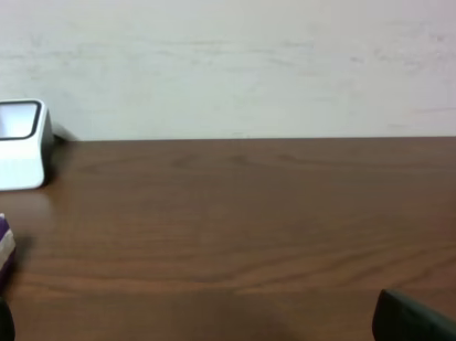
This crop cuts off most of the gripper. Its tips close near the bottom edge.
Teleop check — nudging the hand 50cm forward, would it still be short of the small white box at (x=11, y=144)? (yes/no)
no
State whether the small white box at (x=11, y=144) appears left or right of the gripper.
Left, no doubt.
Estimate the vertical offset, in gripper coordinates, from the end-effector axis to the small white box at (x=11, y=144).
Shift 5.4cm down.
